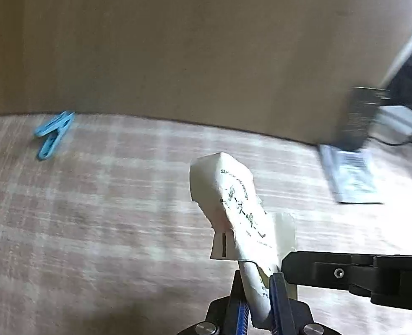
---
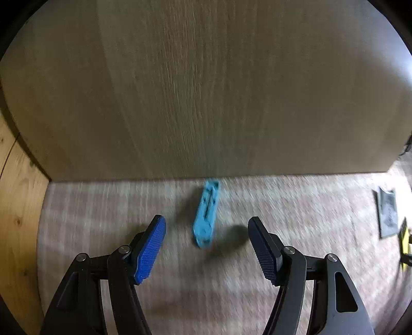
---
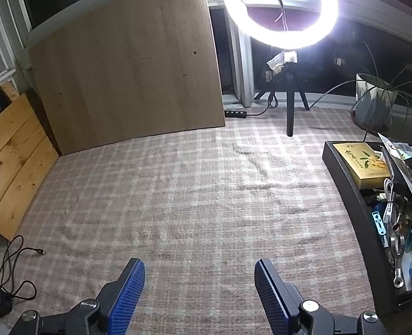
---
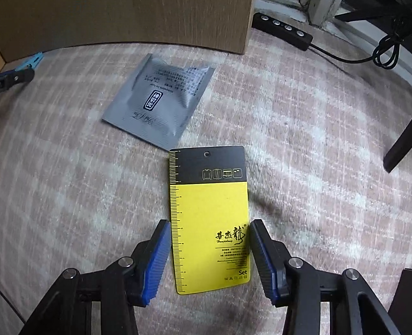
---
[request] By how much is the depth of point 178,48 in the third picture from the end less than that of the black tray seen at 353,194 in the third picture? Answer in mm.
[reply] 246 mm
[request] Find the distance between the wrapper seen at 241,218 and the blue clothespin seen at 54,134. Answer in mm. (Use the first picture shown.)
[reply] 218 mm
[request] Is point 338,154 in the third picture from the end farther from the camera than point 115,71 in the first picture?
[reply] No
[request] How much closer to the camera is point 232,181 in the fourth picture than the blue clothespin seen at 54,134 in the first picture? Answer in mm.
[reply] 104 mm
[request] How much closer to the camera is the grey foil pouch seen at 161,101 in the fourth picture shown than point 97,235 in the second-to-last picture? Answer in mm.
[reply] 210 mm
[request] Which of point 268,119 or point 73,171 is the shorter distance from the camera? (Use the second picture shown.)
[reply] Point 268,119
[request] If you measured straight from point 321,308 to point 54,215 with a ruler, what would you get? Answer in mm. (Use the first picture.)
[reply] 232 mm
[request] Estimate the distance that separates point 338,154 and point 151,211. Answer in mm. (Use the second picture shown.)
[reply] 205 mm
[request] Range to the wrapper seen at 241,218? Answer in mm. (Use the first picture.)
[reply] 112 mm
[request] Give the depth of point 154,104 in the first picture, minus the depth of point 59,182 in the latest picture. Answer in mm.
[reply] 76 mm
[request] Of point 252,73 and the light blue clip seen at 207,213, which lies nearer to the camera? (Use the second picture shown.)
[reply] Point 252,73
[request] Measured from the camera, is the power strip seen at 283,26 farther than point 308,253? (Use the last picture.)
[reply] Yes
